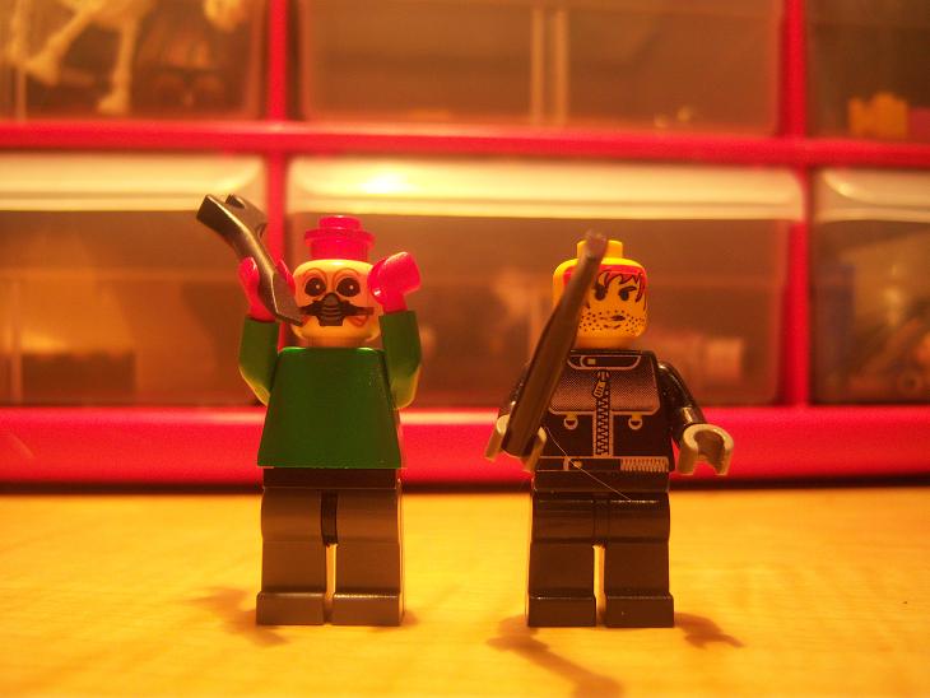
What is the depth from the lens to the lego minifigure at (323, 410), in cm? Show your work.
Edges: (323, 217), (323, 624)
Actual size across the view ≈ 4.4 cm
Size in pixels = 624 - 217 = 407 px
Focal length ≈ 970 px
Distance from the camera = focal length · actual size / size in pixels = 970 · 4.4 / 407 = 10.5 cm
